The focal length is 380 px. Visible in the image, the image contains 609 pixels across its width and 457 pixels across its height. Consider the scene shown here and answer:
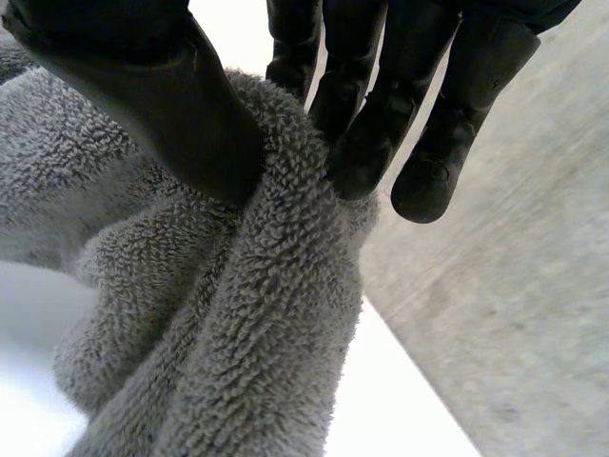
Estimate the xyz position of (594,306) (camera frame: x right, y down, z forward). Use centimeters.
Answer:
(37.3, 10.3, 47.2)

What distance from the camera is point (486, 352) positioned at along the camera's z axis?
0.55 m

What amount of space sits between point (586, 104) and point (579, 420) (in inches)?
16.21

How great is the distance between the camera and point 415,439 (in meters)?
0.48

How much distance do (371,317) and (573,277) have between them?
0.30m

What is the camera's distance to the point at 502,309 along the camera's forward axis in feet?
1.77

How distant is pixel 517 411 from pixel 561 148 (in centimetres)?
37.1

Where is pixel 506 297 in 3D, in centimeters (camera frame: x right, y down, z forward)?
(29.7, 10.4, 53.9)

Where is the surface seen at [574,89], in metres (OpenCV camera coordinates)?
(0.376, -0.186, 0.511)

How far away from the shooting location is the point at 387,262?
0.67 meters

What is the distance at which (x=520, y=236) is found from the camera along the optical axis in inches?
21.06

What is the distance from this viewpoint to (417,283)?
630mm

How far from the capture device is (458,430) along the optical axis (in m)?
0.55

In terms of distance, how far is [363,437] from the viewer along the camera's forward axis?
44.2 centimetres

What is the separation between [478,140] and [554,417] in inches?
15.85

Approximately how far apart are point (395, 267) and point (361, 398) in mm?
247

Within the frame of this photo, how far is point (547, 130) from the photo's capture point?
0.53 meters

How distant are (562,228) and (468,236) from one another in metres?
0.12
